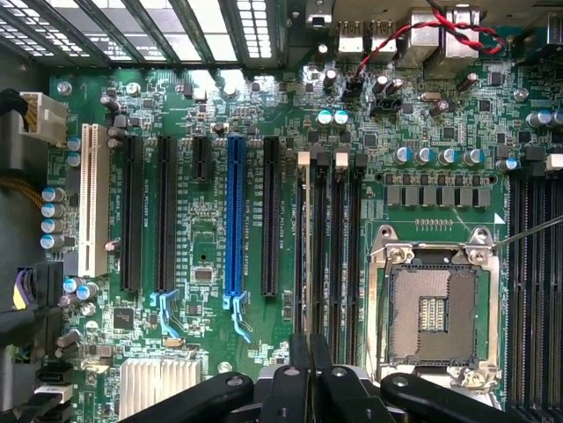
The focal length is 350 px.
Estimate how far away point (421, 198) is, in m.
0.20
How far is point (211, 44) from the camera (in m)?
0.18
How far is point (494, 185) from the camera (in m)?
0.20
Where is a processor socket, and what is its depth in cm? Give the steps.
Pixel: (435, 312)
Opposite edges: (367, 308), (499, 309)
Span in pixels = sqrt((499 - 367)^2 + (309 - 308)^2) = 132 px
Real span ≈ 7.8 cm
Depth = focal length * real span / span in pixels = 350 * 7.8 / 132 = 20.7 cm
